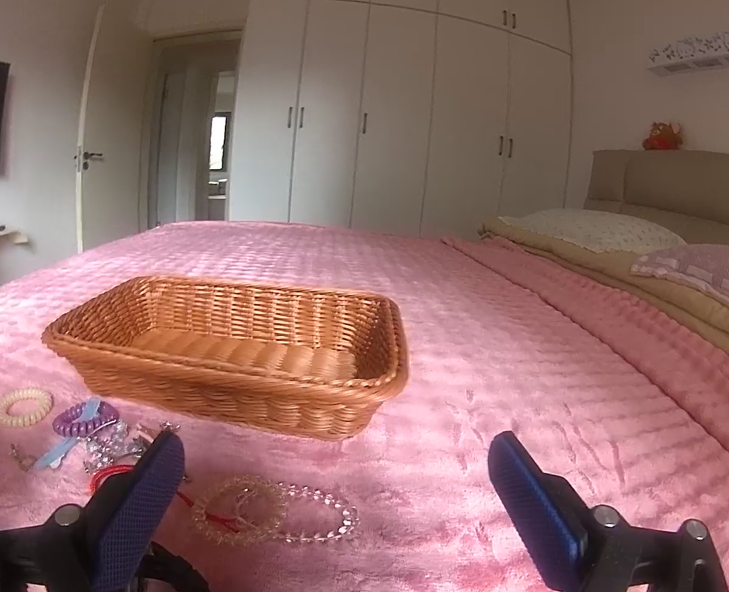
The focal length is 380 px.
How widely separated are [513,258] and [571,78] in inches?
74.12

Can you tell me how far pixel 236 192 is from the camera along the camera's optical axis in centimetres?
205.9

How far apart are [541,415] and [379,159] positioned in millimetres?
1982

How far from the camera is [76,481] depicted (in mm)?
159

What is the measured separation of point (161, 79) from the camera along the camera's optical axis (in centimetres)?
304.3

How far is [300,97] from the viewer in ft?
6.351

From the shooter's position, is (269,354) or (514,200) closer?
(269,354)

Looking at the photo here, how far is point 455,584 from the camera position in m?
0.142

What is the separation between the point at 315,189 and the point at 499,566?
6.952 ft

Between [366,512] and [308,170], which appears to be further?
[308,170]

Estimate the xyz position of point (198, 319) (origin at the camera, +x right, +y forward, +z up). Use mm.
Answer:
(-180, 382, -23)

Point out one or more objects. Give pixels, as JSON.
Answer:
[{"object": "purple spiral tie", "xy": [85, 427]}, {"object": "wicker basket", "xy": [244, 365]}, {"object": "cream spiral hair tie", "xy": [25, 406]}]

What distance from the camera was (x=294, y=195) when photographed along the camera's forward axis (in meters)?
2.100

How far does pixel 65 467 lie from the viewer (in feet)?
0.547

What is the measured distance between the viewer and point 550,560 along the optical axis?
0.060 metres

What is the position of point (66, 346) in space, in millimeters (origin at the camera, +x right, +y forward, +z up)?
(-214, 208, -30)

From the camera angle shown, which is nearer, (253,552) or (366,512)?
(253,552)

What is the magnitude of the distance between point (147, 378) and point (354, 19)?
234.3 cm
